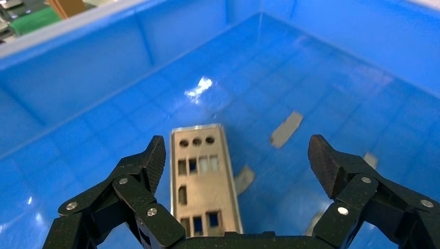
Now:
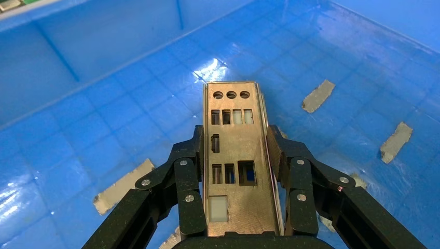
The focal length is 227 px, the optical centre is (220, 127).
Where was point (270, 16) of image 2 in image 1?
[240, 47]
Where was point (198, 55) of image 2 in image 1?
[169, 91]
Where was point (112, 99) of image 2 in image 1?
[80, 142]
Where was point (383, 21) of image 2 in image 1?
[349, 48]
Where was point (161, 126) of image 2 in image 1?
hidden
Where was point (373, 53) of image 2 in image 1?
[340, 81]
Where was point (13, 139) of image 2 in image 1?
out of view
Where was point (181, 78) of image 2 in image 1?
[151, 116]
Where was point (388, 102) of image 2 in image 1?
[355, 132]
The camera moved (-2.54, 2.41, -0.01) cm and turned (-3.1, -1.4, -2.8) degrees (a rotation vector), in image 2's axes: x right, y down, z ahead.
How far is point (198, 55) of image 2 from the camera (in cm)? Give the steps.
In image 1: (169, 91)
Lens distortion: small
With the camera's turn undone = (169, 91) rotated by (3.1, 1.4, 2.8) degrees = (176, 76)
Parallax in x = 176 - 198 = -22 px
Pixels from centre = 176 - 220 = -44 px
Depth = (focal length × move right - pixels from centre × move ahead) / parallax = (227 × (-2.54) - (-44) × (-0.01)) / (-22) = (-576.58 - 0.44) / (-22) = -577.02 / (-22) = 26.2 cm
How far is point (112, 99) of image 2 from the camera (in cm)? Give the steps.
In image 1: (80, 142)
Lens distortion: small
With the camera's turn undone = (80, 142) rotated by (3.1, 1.4, 2.8) degrees = (87, 123)
Parallax in x = 87 - 112 = -25 px
Pixels from centre = 87 - 220 = -133 px
Depth = (focal length × move right - pixels from centre × move ahead) / parallax = (227 × (-2.54) - (-133) × (-0.01)) / (-25) = (-576.58 - 1.33) / (-25) = -577.91 / (-25) = 23.1 cm
